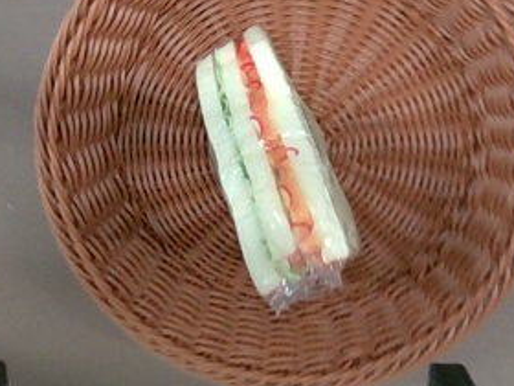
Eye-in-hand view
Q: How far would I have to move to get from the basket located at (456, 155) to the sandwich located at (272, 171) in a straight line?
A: approximately 13.9 cm
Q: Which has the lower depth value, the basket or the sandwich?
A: the sandwich
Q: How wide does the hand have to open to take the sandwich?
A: approximately 5.5 cm
